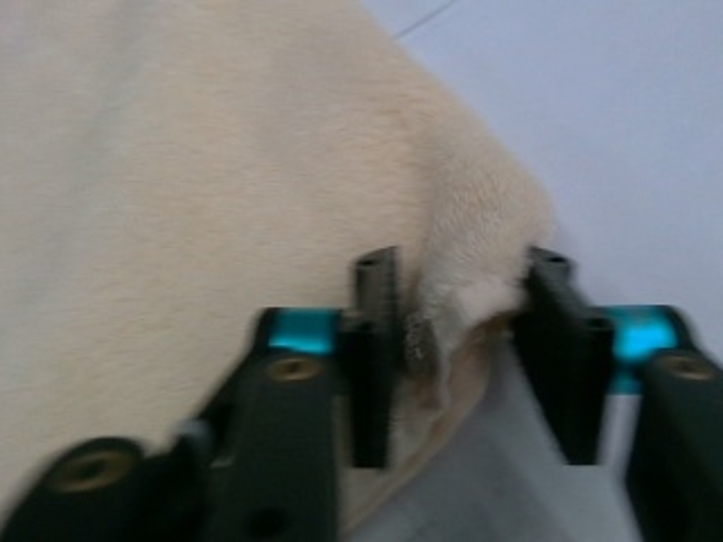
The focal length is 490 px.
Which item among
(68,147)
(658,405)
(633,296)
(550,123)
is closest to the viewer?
(658,405)

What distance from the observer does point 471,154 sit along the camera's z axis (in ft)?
0.338

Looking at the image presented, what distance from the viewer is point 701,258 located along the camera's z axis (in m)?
0.105

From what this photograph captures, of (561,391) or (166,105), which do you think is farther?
(166,105)

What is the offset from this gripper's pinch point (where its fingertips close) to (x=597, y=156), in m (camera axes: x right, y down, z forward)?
(0.042, -0.036, 0.010)

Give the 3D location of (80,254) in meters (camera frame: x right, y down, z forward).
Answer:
(-0.073, -0.004, 0.134)

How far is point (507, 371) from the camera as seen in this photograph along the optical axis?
0.087 metres

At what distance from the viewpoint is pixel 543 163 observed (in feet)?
0.405

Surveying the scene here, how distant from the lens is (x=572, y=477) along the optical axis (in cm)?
9.2

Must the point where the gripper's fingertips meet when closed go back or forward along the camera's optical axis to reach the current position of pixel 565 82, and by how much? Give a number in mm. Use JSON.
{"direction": "forward", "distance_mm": 22}

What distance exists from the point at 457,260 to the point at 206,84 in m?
0.094

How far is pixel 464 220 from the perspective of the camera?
0.095m

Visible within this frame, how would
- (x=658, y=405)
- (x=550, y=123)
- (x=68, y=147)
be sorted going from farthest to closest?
1. (x=68, y=147)
2. (x=550, y=123)
3. (x=658, y=405)

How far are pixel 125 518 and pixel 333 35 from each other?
12.6cm

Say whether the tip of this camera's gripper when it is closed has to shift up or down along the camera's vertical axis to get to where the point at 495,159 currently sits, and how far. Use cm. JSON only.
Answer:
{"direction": "up", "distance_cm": 3.0}

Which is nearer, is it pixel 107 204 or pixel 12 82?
pixel 107 204

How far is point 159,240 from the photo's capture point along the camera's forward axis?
0.380 ft

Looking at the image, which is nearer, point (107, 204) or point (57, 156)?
point (107, 204)

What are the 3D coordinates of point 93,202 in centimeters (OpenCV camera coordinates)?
(-6.5, -1.7, 12.7)

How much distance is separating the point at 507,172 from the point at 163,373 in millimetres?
79

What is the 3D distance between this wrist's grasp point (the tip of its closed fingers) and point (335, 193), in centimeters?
3.4

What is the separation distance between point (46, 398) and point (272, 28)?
113 mm

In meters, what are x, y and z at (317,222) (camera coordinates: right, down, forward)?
(-0.009, -0.011, 0.108)

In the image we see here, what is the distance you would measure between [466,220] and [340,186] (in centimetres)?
3.2

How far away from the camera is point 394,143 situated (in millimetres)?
114

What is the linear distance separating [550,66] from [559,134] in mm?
25

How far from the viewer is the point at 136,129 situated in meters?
0.138
